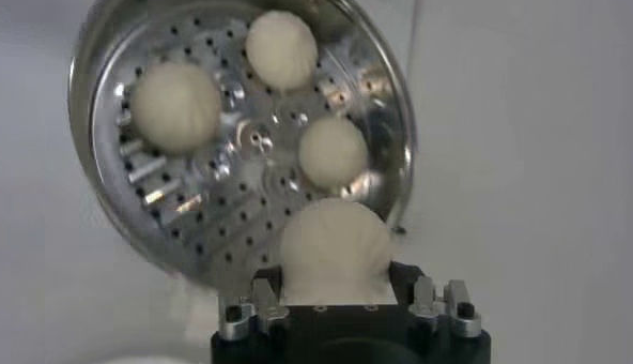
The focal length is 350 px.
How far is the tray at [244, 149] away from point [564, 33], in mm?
603 millimetres.
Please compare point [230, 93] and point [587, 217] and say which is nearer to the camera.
Point [230, 93].
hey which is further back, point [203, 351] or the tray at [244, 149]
Point [203, 351].
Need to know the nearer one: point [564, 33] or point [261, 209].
Point [261, 209].
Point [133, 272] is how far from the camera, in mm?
418 millimetres.
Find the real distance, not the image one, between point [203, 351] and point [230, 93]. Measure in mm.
315 millimetres.
